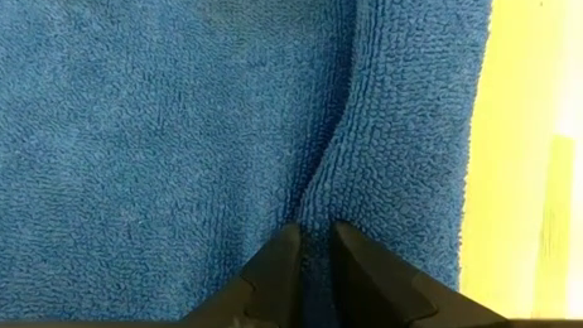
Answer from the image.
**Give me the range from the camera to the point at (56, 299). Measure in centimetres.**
9.9

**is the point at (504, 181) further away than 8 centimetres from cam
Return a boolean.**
true

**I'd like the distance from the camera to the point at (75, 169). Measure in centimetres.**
10.3

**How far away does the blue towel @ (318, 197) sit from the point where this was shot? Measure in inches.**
4.0

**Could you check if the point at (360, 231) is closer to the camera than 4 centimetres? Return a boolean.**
false

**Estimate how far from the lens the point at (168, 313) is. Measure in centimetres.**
10.2

